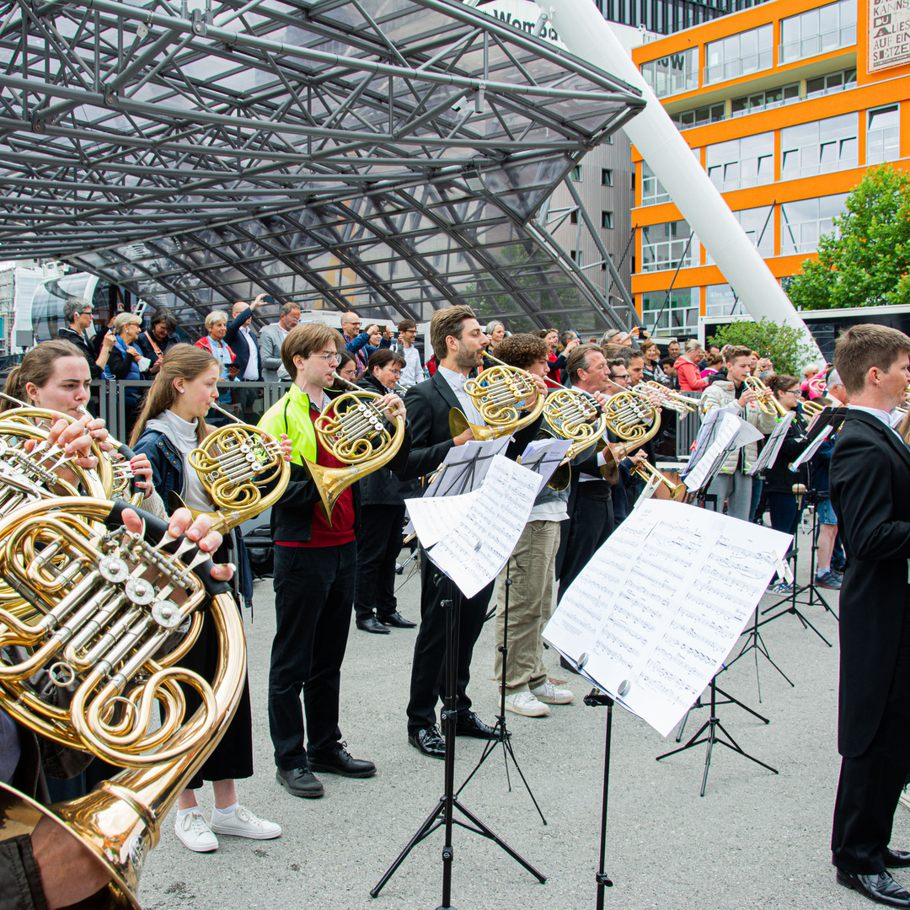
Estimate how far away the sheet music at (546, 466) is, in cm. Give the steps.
Endpoints: (571, 442), (538, 488)
Physical size: about 27.8 cm
Size in the image = sqrt((571 - 538)^2 + (488 - 442)^2) = 57 px
Focal length: about 850 px
Distance from the camera = focal length * physical size / size in the image = 850 * 27.8 / 57 = 414.6 cm
